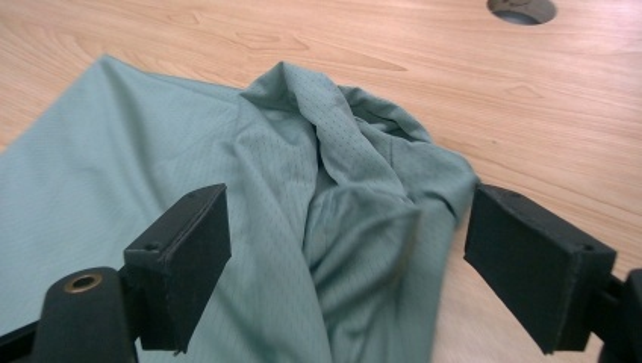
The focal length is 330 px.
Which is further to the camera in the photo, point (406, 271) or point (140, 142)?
point (140, 142)

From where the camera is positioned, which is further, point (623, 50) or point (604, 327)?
point (623, 50)

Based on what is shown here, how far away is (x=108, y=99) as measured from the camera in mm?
218

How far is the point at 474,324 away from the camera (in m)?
0.132

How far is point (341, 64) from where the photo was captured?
0.740ft

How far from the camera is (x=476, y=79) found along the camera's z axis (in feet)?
0.692

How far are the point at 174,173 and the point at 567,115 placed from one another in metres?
0.227

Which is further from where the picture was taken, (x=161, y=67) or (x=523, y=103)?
(x=161, y=67)

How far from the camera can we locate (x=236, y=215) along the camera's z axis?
0.165m

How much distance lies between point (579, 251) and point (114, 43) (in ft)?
1.020

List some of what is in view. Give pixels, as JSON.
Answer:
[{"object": "mound", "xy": [356, 188]}]

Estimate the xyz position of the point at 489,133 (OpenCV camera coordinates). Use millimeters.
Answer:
(96, -27, 186)

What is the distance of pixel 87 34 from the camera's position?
0.265 meters

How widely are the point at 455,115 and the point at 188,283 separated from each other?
0.176 meters

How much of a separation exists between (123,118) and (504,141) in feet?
0.754

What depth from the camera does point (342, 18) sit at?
0.255m

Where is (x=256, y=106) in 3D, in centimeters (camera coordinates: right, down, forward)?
(-3.6, -4.2, 18.4)

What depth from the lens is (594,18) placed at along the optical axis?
240 mm
